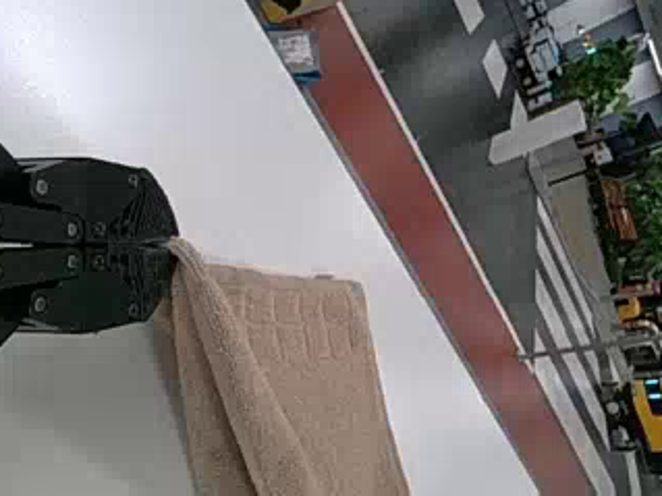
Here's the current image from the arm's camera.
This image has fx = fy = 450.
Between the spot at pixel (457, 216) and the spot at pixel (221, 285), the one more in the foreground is the spot at pixel (221, 285).
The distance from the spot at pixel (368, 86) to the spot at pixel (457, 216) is 3.8 ft.
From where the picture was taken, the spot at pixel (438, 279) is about 8.8 ft away.
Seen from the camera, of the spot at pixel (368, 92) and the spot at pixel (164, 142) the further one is the spot at pixel (368, 92).
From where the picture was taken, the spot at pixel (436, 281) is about 8.7 ft away.
